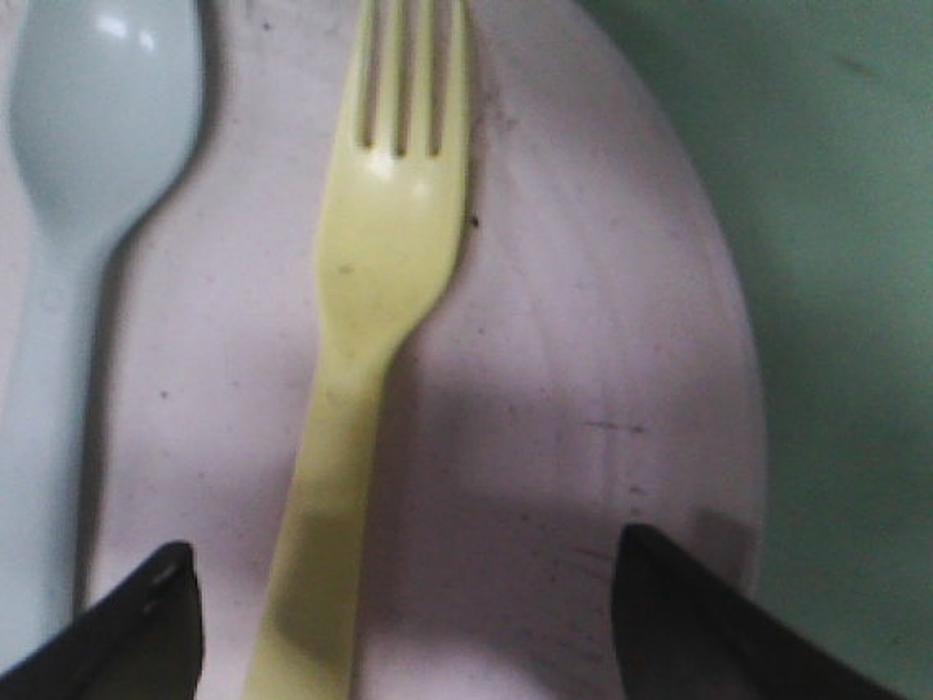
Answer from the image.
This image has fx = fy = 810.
closer to gripper tips (the fork located at x=395, y=201, the spoon located at x=105, y=94) = the fork
sideways offset of the plate located at x=574, y=395 from fingertips = 1 inch right
EE vertical move in image to aim at the plate located at x=574, y=395 = up
